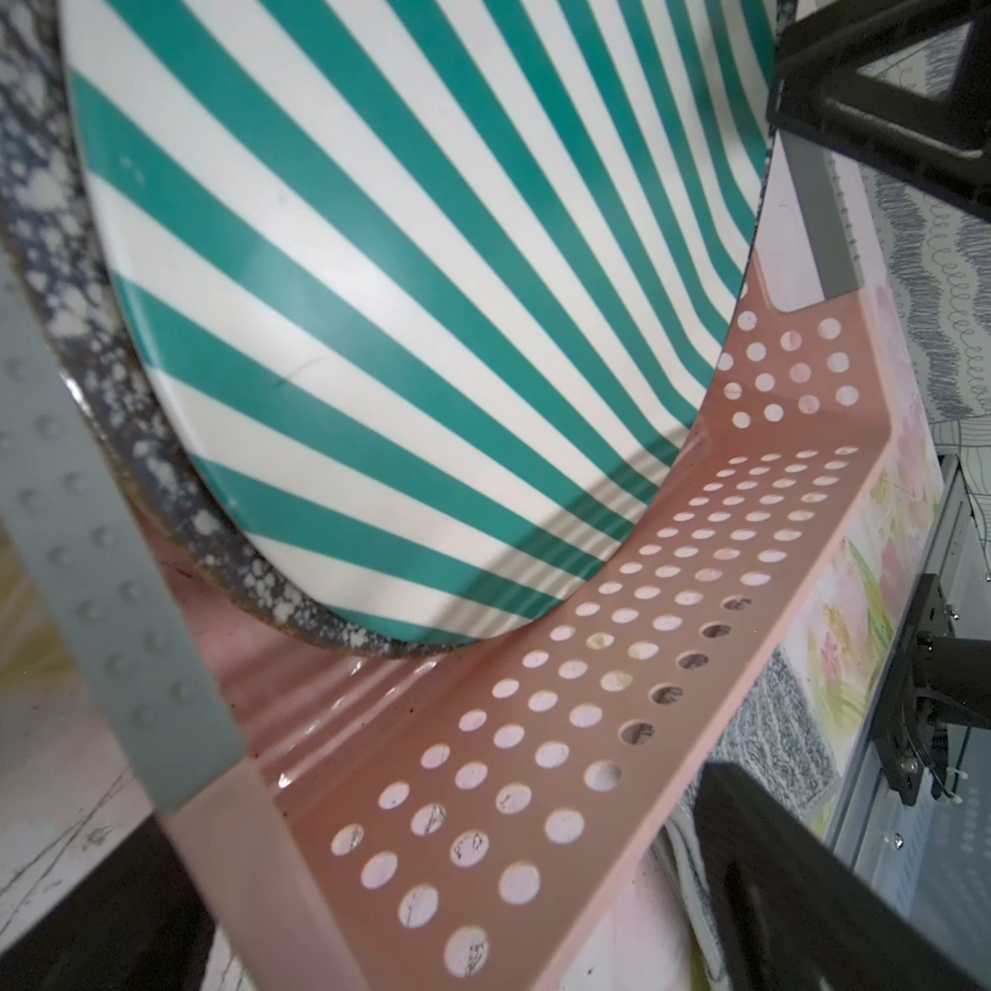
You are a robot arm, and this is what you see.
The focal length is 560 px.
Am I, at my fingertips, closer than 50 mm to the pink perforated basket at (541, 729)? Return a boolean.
false
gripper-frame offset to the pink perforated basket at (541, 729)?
right: 0.020 m; down: 0.036 m; forward: 0.044 m
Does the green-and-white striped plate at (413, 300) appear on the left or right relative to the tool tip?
left
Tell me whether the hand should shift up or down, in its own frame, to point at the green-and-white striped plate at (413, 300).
up
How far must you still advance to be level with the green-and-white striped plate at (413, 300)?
0.068 m
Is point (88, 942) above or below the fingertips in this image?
below
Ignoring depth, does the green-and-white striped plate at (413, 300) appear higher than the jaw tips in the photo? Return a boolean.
true
